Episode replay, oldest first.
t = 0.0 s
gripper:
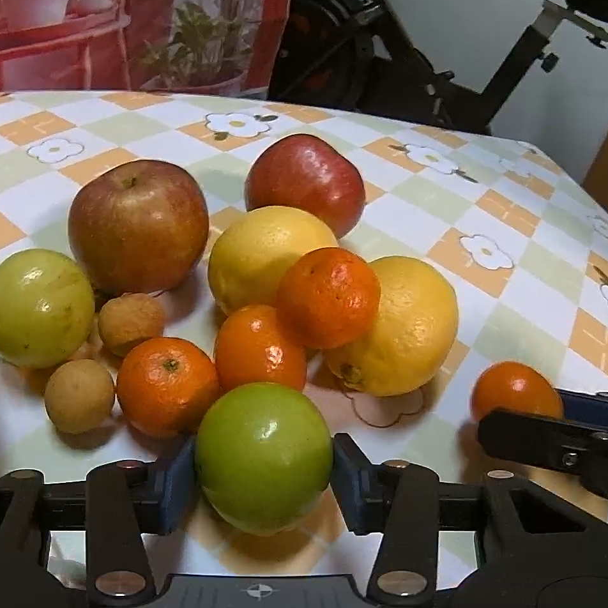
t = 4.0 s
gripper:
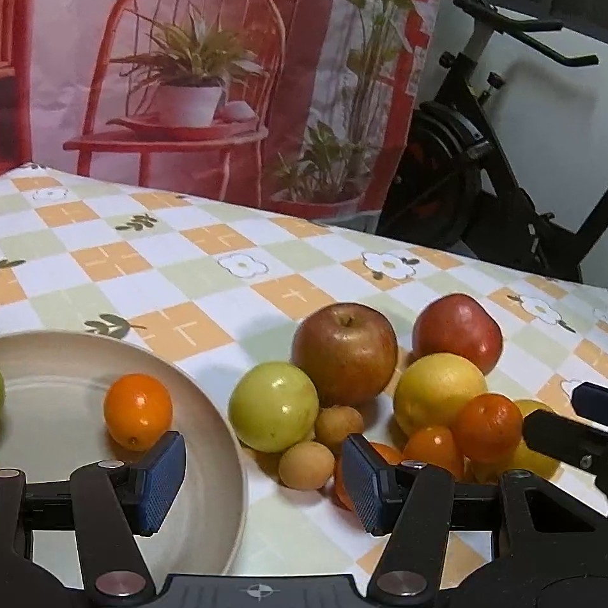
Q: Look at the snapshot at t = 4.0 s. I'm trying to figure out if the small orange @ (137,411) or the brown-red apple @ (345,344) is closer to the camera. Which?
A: The small orange is nearer the lens.
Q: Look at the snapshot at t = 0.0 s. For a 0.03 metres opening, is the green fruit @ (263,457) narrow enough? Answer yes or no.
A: no
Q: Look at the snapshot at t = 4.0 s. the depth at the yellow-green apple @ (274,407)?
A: 0.236 metres.
